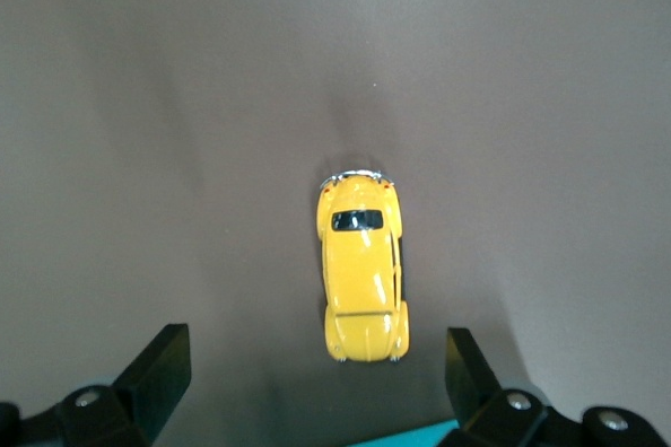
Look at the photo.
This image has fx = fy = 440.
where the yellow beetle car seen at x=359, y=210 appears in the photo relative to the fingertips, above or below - above
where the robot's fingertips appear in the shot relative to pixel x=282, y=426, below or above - above
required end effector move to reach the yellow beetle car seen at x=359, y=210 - right 1.6 centimetres, up 3.5 centimetres, forward 6.9 centimetres
